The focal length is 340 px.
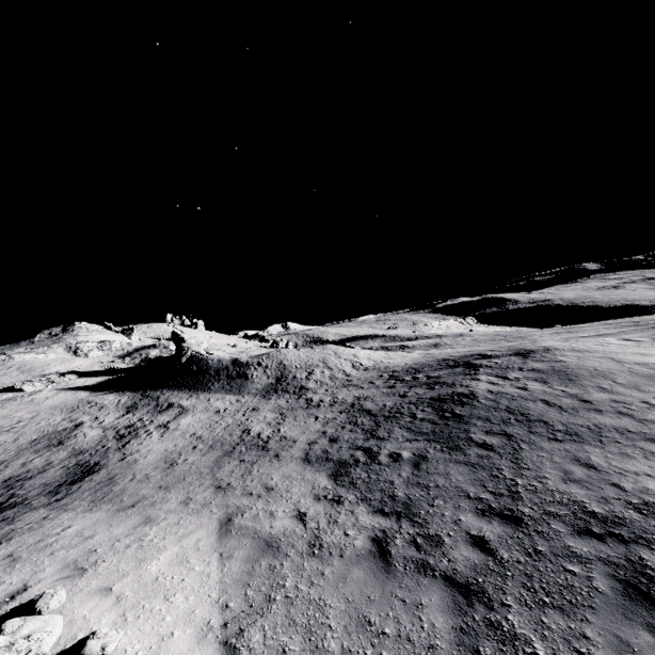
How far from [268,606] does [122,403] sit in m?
27.5

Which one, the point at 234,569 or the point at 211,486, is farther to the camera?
the point at 211,486

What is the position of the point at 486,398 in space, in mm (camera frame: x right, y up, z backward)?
(6565, -2982, -14098)

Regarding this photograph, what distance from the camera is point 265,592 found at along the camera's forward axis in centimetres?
633

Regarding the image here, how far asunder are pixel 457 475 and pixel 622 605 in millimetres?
4190

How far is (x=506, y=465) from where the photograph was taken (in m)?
9.15

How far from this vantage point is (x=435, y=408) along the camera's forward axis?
572 inches

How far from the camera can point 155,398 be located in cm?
2817

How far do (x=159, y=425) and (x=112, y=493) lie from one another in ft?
33.0

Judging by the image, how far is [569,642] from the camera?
4.66 m

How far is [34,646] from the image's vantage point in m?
4.78

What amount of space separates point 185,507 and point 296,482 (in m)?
3.30

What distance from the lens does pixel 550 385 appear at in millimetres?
14704

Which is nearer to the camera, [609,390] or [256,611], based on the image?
[256,611]

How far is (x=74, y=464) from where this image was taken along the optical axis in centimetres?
1660

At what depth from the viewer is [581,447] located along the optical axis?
9472mm

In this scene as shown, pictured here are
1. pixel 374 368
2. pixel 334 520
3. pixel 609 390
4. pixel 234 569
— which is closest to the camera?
pixel 234 569

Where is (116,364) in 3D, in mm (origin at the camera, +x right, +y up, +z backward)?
(-26680, -4833, -42861)

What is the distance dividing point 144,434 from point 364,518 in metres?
16.7

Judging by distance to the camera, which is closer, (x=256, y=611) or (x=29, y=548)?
(x=256, y=611)

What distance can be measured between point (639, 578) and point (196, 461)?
13.7 meters

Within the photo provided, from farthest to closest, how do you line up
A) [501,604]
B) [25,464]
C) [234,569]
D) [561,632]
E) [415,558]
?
1. [25,464]
2. [234,569]
3. [415,558]
4. [501,604]
5. [561,632]

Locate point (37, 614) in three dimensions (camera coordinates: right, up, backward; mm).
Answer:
(-4858, -4842, -5609)
